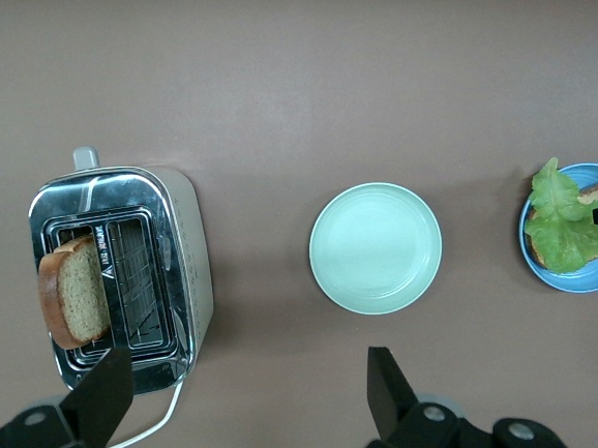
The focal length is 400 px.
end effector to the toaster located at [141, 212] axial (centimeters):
25.5
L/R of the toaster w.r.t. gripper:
left
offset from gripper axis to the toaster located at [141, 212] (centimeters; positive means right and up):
[-13.1, 3.1]
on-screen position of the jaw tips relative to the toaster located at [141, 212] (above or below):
below
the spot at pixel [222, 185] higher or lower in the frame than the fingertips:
higher
